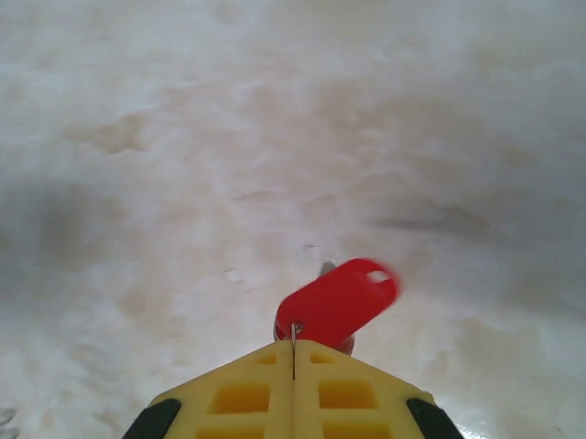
### Tell me if pixel <130, 246> is beyond 4.8 inches from the camera.
[A] Yes
[B] No
[A] Yes

### What's the camera depth reading for pixel <160, 385>?
[A] 9 inches
[B] 6 inches
[A] 9 inches

### So which is further, pixel <109, 105> or pixel <511, 368>?
[A] pixel <109, 105>
[B] pixel <511, 368>
[A] pixel <109, 105>

### Distance of pixel <544, 149> from the lens?
[A] 32 inches
[B] 18 inches
[C] 6 inches
[D] 10 inches
[C] 6 inches

### So how far away from us is pixel <85, 419> in this picture?
[A] 5 inches
[B] 10 inches
[C] 7 inches
[B] 10 inches

### Work out how far pixel <511, 368> is from pixel <544, 149>.
[A] 7 inches
[B] 15 inches
[C] 4 inches
[D] 2 inches
[C] 4 inches

### From this vantage point, how far off is pixel <124, 296>?
[A] 9 inches
[B] 19 inches
[C] 39 inches
[A] 9 inches

